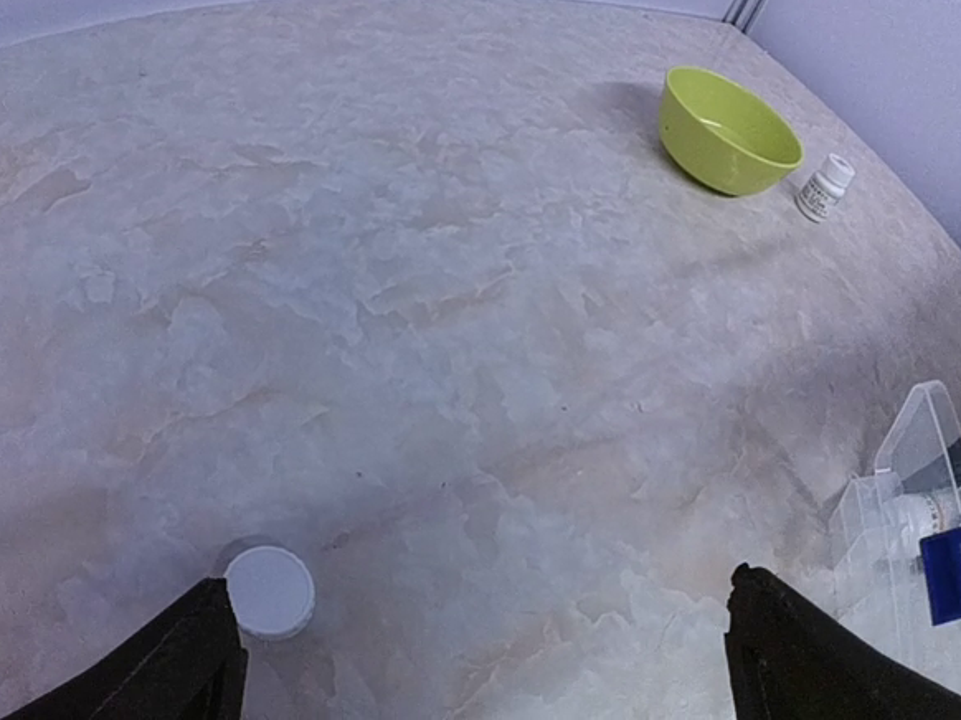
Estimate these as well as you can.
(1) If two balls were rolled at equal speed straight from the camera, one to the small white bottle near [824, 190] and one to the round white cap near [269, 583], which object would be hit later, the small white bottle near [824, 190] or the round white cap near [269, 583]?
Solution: the small white bottle
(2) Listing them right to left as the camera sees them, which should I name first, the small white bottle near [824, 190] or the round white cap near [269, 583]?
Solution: the small white bottle
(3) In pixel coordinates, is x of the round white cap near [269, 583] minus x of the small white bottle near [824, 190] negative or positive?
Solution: negative
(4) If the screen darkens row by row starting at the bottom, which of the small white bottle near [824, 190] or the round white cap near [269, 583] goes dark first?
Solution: the round white cap
